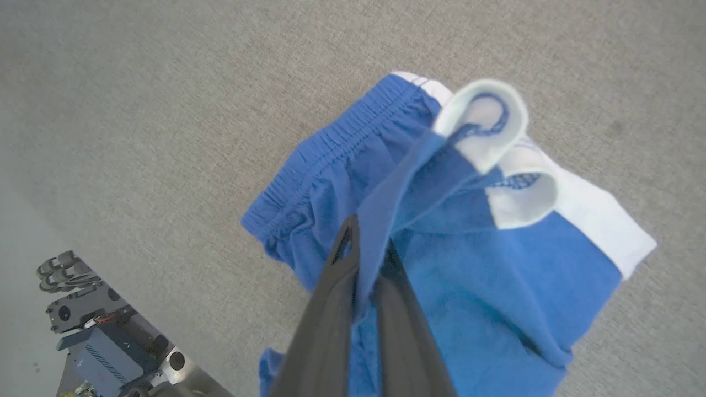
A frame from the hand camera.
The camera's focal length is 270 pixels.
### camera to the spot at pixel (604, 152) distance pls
15.0 cm

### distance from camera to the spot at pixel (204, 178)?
17.4 cm

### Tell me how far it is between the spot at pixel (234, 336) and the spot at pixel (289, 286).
5.2 cm

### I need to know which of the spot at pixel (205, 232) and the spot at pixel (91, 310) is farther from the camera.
the spot at pixel (91, 310)

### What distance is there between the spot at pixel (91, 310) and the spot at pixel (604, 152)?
64.4 cm

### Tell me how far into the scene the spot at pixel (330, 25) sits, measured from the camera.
16.7 cm

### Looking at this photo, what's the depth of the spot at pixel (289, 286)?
16.5 cm

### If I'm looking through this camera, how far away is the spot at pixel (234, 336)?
17.3 cm

